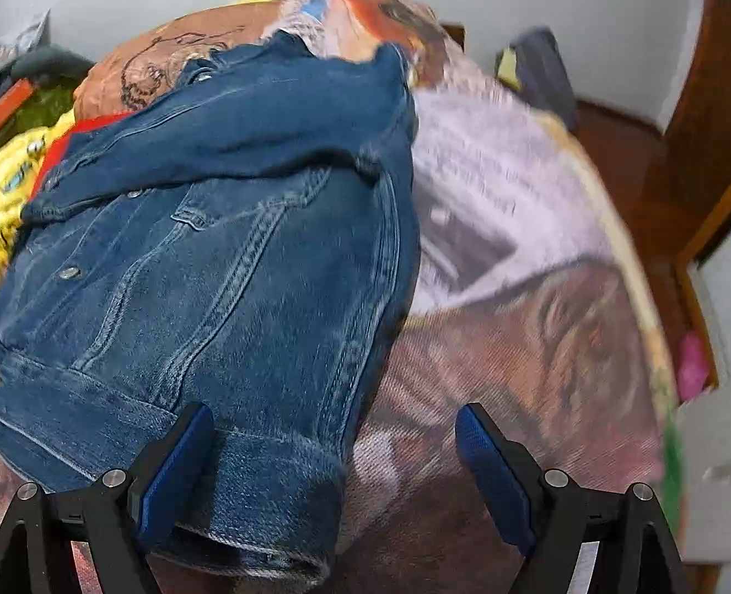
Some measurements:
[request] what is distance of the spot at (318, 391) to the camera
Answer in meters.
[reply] 0.126 m
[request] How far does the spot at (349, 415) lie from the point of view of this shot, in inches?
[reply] 4.9 in
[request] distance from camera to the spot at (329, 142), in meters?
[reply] 0.220 m
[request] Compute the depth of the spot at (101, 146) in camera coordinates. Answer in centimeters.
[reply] 27.4 cm
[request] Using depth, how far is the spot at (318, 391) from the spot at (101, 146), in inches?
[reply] 15.1 in
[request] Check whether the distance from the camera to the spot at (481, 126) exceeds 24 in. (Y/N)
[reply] N
